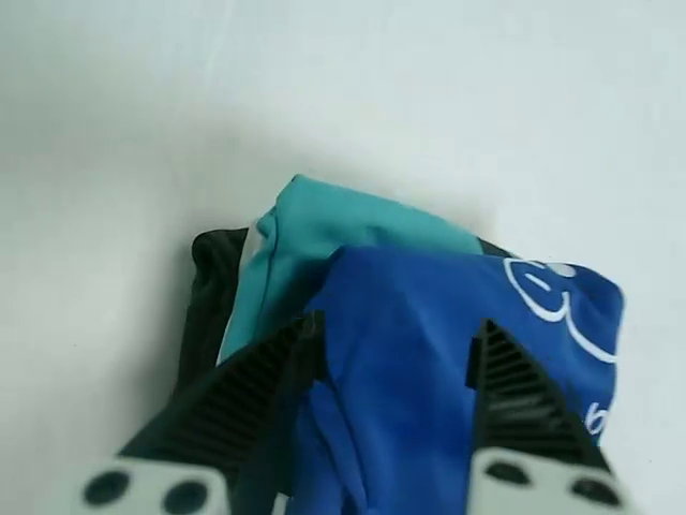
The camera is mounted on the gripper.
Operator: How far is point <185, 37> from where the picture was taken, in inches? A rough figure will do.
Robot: It's about 8 in away.
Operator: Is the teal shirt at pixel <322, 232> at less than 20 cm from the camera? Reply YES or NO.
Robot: YES
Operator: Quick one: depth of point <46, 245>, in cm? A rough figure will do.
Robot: 19 cm or so.
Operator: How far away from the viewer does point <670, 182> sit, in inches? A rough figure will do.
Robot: Roughly 11 in.
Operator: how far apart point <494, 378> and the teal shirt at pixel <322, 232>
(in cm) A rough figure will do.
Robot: Estimated: 8 cm.
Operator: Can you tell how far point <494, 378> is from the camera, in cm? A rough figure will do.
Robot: 10 cm or so.
